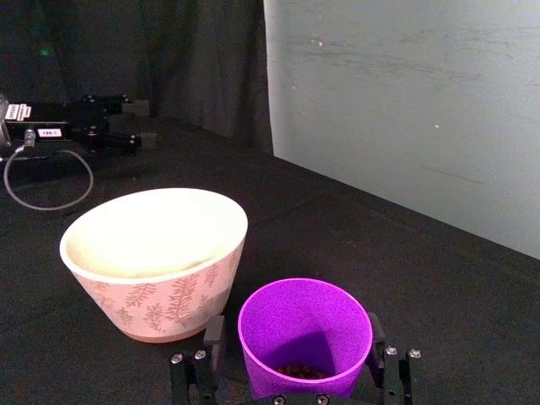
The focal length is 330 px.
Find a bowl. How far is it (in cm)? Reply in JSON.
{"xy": [169, 295], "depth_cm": 20.4}
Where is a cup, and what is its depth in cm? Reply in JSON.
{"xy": [304, 325], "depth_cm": 17.0}
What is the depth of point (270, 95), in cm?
99.2
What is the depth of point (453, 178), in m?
0.666
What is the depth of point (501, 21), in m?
0.534
